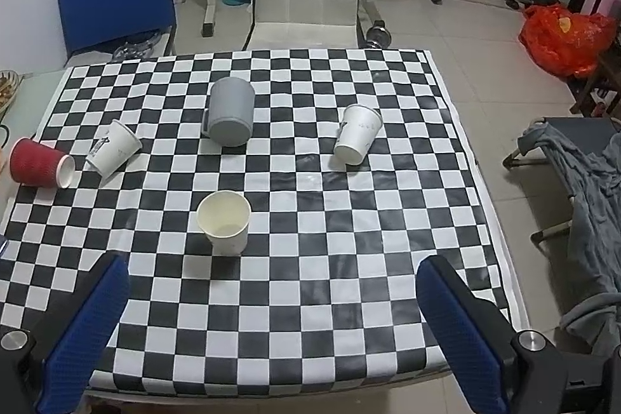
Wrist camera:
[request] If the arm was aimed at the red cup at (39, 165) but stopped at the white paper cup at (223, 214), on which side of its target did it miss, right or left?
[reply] right
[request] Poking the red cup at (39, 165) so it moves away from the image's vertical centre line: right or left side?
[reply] right
